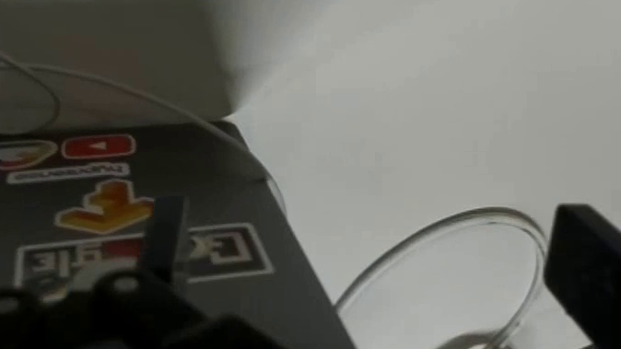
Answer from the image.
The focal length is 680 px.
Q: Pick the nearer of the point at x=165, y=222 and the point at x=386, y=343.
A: the point at x=165, y=222
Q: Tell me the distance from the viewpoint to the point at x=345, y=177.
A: approx. 46 centimetres
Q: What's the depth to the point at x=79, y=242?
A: approx. 28 centimetres
